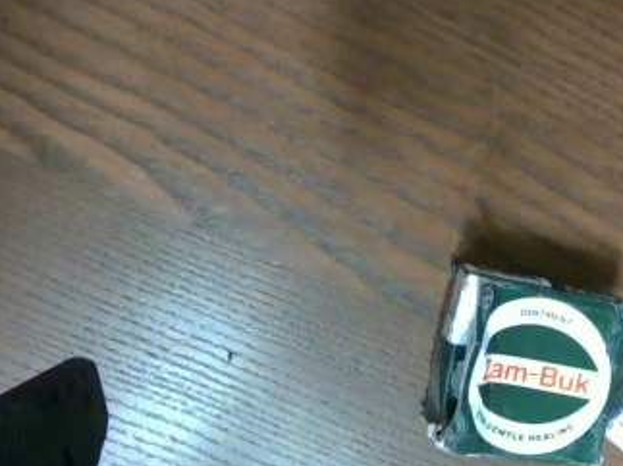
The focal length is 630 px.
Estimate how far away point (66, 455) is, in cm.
8.6
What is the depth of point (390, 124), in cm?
23.6
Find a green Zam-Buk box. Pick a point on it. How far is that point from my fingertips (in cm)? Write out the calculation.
Where the fingertips would meet: at (395, 398), depth ≈ 9.5 cm
Green Zam-Buk box: at (533, 337), depth ≈ 21.4 cm
Ahead = object depth - fingertip depth = 21.4 - 9.5 = 11.9 cm
Right of the fingertips ≈ 4.6 cm
Down from the fingertips ≈ 2.2 cm
Total distance = √(ahead² + right² + down²) = √(11.9² + 4.6² + 2.2²) = 12.9 cm
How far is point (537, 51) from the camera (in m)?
0.24
